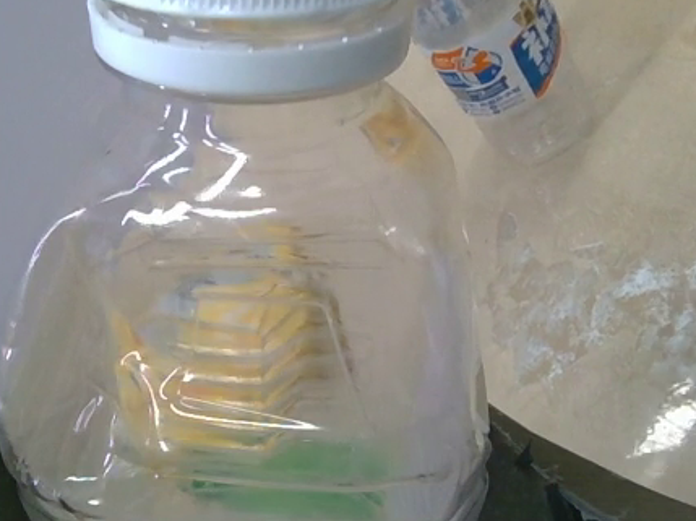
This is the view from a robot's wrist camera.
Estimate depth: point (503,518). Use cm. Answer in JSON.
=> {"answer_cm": 10.0}
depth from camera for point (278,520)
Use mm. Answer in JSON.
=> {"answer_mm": 90}
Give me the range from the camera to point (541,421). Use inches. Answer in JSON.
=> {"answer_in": 14.8}
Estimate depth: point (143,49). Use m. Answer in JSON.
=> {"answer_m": 0.069}
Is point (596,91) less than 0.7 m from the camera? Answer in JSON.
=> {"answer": true}
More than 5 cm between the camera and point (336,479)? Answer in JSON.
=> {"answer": true}
